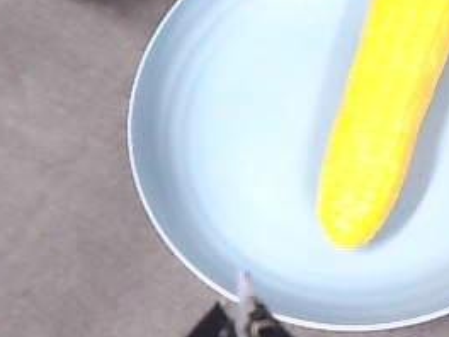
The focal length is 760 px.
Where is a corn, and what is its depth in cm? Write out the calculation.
Pixel: (417, 4)
Edge pixels: (345, 89), (421, 118)
Size in the image = sqrt((421 - 345)^2 + (118 - 89)^2) = 81 px
True size ≈ 3.4 cm
Distance from the camera = focal length * true size / size in the image = 760 * 3.4 / 81 = 31.9 cm
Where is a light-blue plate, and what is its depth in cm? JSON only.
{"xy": [247, 62], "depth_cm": 37.1}
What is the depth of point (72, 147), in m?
0.379
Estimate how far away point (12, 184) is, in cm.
37.7
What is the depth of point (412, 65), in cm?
32.1
